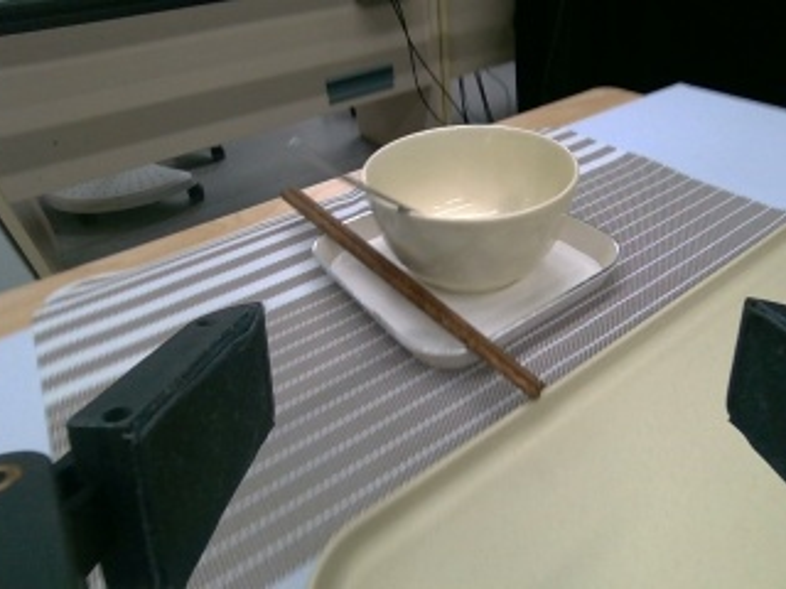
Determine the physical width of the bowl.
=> 10.0 cm.
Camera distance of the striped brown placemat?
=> 24.8 cm.
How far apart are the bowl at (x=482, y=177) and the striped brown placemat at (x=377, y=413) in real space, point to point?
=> 17.5 cm.
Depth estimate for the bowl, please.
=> 34.8 cm.
